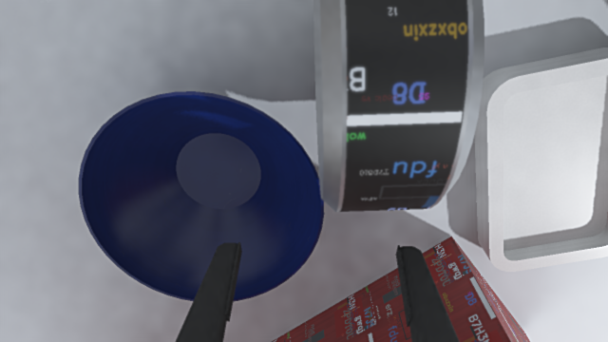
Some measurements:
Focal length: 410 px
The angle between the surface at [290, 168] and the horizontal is 49 deg.
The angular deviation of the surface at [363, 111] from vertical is 88 deg.
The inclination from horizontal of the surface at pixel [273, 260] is 56 deg.
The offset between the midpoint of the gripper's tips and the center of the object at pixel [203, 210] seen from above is 4.3 centimetres.
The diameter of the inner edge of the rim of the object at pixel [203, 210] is 9.0 centimetres.
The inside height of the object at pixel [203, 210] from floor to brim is 3.3 centimetres.
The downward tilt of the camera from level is 64 deg.
